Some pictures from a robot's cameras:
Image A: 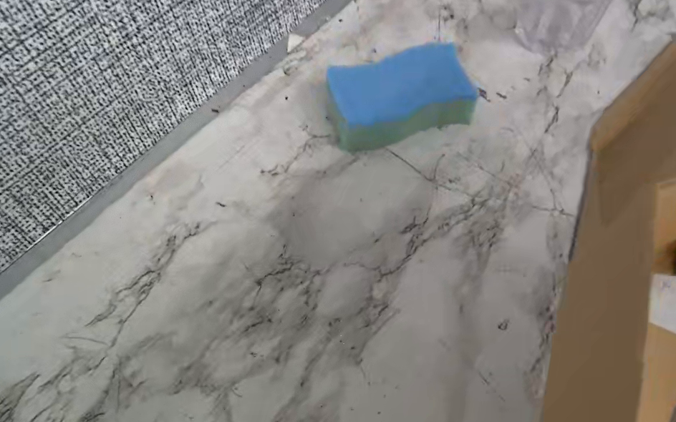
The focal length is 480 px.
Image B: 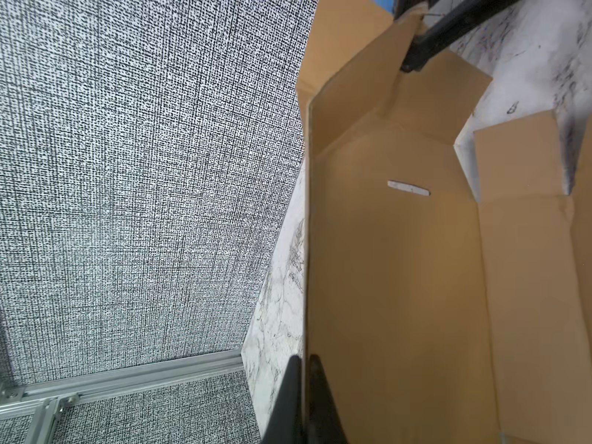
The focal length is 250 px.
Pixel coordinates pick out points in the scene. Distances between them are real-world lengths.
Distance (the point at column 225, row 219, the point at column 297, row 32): 0.335 m
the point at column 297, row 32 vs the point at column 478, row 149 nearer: The point at column 478, row 149
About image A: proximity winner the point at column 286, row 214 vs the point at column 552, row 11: The point at column 286, row 214
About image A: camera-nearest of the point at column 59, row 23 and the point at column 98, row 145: The point at column 59, row 23
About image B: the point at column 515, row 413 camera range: 0.152 m
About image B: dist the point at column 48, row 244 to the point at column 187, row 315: 0.291 m
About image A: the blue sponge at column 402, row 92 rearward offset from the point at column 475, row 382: 0.094 m
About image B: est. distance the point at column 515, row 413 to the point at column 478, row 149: 0.169 m
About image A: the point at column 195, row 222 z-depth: 0.362 m
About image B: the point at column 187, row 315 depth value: 0.596 m
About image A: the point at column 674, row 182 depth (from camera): 0.109 m
